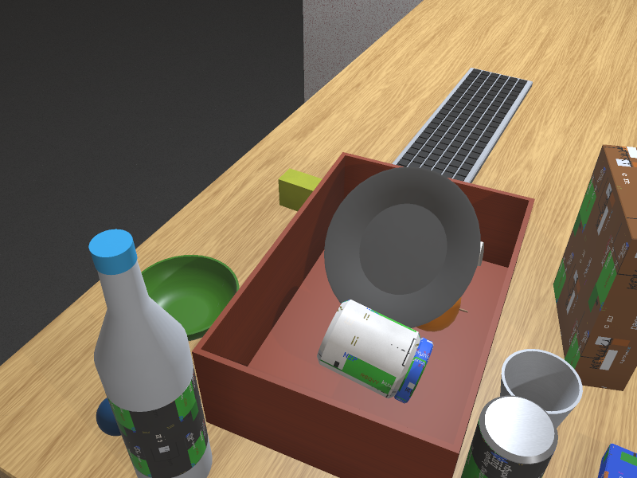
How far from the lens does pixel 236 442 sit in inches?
25.69

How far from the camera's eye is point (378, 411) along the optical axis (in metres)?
0.68

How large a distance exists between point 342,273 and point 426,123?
466mm

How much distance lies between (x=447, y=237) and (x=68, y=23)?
373.4 centimetres

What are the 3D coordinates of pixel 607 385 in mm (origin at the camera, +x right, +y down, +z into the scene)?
(327, 166, 700)

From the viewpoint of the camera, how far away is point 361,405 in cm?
68.3

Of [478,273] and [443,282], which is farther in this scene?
[478,273]

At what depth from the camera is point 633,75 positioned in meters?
1.29

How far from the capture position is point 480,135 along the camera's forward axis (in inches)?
42.73

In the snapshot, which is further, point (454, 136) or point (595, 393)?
point (454, 136)

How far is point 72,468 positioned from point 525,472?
441 millimetres

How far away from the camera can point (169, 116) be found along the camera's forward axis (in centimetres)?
294.2

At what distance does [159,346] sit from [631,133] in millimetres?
977

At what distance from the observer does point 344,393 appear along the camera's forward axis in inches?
27.35

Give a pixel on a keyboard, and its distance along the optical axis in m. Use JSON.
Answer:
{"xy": [466, 125], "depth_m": 1.108}

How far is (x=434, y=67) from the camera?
1320 millimetres

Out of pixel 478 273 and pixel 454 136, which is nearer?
pixel 478 273

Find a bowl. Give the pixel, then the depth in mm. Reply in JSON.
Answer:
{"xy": [191, 290], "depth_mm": 812}

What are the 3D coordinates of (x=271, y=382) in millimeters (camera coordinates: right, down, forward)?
(-43, 131, 566)
